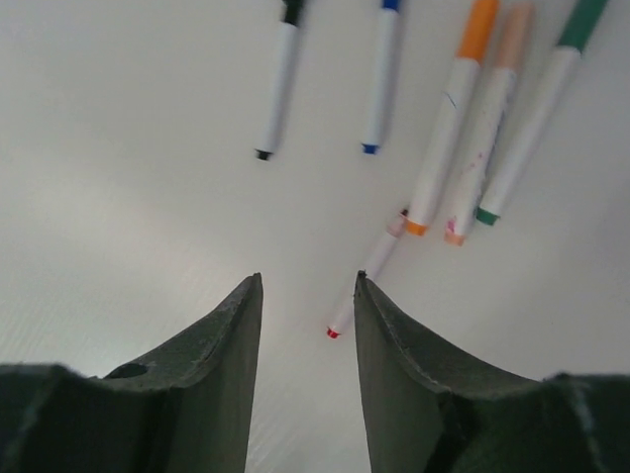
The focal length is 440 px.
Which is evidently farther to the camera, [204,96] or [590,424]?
[204,96]

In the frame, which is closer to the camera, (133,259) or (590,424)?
(590,424)

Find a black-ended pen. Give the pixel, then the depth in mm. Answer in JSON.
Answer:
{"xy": [280, 80], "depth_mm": 235}

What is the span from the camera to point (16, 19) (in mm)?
249

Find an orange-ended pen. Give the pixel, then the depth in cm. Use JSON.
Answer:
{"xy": [446, 124], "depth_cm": 22.2}

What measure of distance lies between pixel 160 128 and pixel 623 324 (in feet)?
0.932

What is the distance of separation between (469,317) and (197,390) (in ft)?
0.712

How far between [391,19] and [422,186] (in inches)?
3.36

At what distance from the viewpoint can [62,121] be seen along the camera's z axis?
25.9 centimetres

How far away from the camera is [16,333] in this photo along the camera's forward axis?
0.297m

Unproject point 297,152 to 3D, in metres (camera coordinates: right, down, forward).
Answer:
(-0.010, -0.047, 0.244)

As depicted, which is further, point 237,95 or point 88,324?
point 88,324

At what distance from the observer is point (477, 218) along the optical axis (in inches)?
9.16

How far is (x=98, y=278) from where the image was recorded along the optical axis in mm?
279

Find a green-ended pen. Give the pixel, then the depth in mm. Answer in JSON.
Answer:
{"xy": [536, 115], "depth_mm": 216}

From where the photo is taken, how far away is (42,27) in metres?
0.248

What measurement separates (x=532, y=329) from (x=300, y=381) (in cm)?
14.1

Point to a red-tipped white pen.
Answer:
(368, 268)

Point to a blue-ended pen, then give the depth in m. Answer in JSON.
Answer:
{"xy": [381, 80], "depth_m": 0.225}

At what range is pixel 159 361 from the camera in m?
0.079

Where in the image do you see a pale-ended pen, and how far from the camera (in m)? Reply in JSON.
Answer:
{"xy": [486, 129], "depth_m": 0.218}

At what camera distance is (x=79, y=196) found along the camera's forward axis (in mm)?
268

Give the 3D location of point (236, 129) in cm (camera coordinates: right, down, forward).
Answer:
(-4.4, -6.0, 24.6)
